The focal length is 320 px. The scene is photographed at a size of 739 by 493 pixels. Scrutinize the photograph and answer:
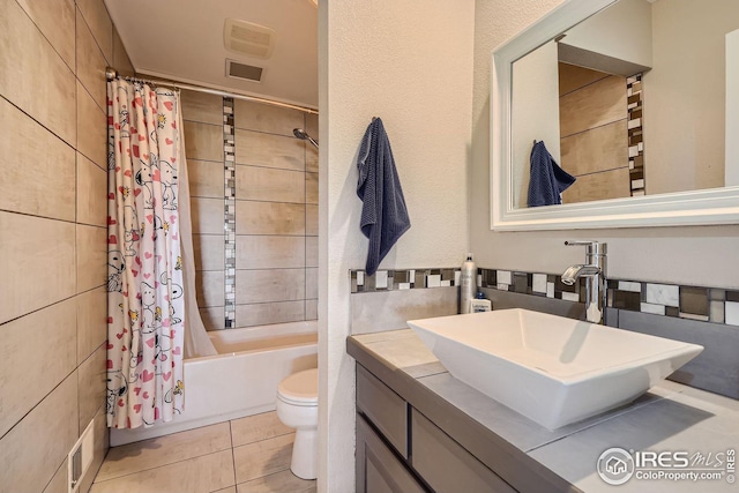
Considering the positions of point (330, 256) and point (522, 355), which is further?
point (330, 256)

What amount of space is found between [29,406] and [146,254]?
0.91 metres

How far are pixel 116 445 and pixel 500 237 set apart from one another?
2.34 metres

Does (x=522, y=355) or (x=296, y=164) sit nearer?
(x=522, y=355)

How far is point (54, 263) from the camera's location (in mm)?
1179

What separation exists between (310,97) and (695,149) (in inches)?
103

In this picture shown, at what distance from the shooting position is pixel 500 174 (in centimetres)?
122

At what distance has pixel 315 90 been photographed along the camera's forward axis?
2.67m

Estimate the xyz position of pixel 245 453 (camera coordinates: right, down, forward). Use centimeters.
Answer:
(-68, 114, 178)

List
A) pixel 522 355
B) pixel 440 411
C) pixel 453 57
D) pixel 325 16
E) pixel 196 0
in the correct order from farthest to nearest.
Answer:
pixel 196 0 → pixel 453 57 → pixel 325 16 → pixel 522 355 → pixel 440 411

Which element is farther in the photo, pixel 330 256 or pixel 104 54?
pixel 104 54

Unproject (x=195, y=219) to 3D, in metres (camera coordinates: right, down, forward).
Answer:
(-1.38, -0.21, 2.56)

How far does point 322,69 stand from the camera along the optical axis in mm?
1123

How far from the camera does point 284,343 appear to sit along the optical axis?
2.82 metres

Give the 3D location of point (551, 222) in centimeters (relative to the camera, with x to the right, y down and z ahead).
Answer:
(58, -8, 103)

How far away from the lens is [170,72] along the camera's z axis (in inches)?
92.4

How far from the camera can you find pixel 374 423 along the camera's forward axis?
0.99 m

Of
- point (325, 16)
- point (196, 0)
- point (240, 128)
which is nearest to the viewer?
point (325, 16)

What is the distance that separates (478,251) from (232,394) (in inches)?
70.2

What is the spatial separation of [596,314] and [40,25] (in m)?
1.94

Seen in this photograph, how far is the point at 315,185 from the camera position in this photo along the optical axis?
3.04m

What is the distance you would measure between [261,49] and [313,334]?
226 centimetres

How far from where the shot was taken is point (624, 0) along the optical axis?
0.88m
